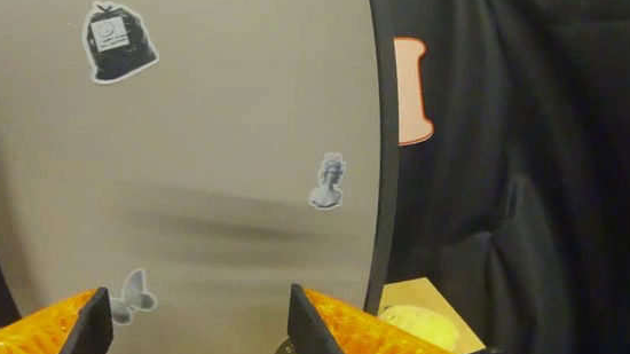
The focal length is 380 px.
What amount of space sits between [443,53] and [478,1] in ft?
0.627

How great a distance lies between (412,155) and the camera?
2.388 feet

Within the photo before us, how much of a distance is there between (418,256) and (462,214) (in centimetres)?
14.2

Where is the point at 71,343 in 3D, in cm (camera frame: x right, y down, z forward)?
(-6.8, 6.2, 8.3)

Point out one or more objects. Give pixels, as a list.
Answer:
- cabinet door (138,120)

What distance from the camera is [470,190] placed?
0.780m

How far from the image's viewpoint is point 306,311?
0.131 meters

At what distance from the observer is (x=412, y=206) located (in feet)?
2.503

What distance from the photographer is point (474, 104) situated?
0.745m

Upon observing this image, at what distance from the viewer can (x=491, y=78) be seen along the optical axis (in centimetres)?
74.6

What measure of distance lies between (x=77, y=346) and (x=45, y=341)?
11mm

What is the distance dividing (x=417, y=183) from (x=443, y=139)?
0.119 metres

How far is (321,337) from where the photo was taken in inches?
4.40

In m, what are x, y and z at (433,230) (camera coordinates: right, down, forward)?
(0.276, 0.139, 0.800)

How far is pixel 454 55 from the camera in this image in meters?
0.707
